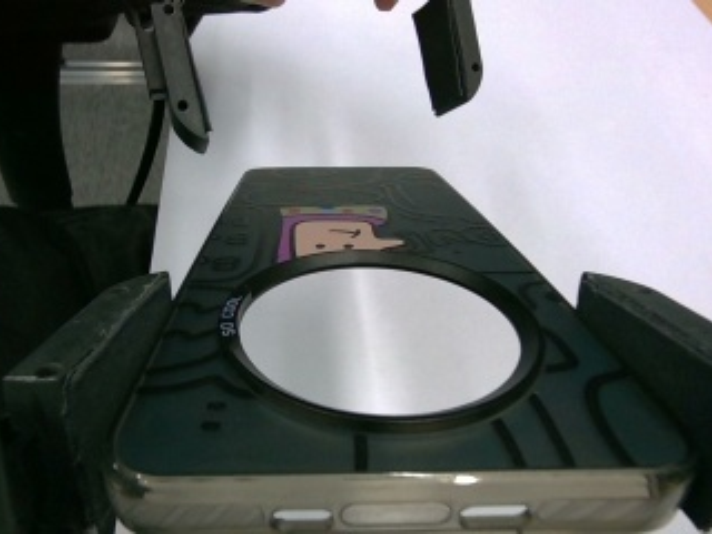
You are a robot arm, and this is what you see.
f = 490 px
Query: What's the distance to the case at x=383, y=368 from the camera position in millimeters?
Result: The depth is 249 mm.
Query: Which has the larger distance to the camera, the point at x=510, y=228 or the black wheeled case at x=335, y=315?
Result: I can't spot any black wheeled case.
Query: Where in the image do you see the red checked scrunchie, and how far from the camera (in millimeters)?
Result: The camera can't see the red checked scrunchie from here.
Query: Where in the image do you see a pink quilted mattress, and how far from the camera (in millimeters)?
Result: No pink quilted mattress in view, so I can't say.
